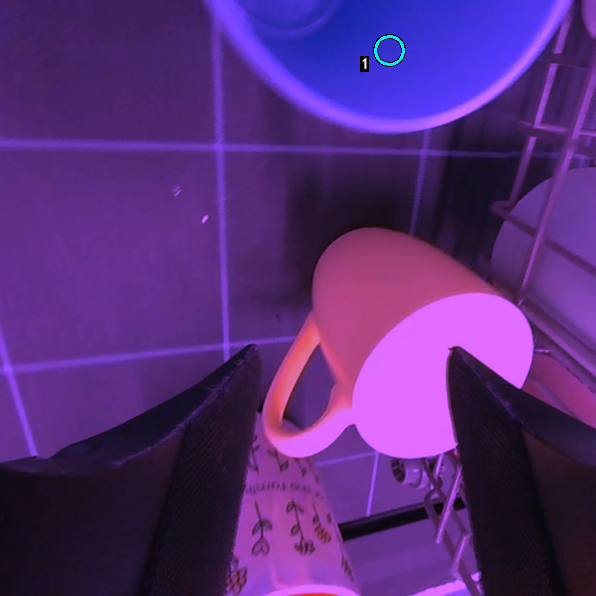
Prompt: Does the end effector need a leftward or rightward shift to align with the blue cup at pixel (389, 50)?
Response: In this image, the blue cup at pixel (389, 50) sits on the gripper's right.

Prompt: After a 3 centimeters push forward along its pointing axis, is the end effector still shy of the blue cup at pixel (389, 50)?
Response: yes

